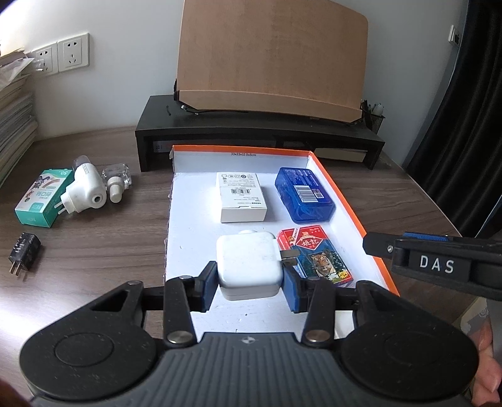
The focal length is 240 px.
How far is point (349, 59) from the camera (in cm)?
38.9
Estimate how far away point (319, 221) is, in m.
0.330
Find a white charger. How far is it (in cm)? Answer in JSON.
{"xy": [247, 260], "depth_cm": 14.2}
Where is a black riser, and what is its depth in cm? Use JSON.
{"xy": [251, 131], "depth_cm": 36.4}
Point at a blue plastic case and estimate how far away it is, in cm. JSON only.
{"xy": [304, 194], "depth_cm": 31.5}
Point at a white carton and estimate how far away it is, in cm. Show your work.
Pixel: (241, 197)
Endpoints: (220, 198), (263, 195)
Size in pixels = √((263 - 220)² + (198 - 195)²) = 43 px
Actual size ≈ 5.7 cm
Depth = focal length × actual size / size in pixels = 240 × 5.7 / 43 = 31.8 cm
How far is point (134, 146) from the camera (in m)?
0.416
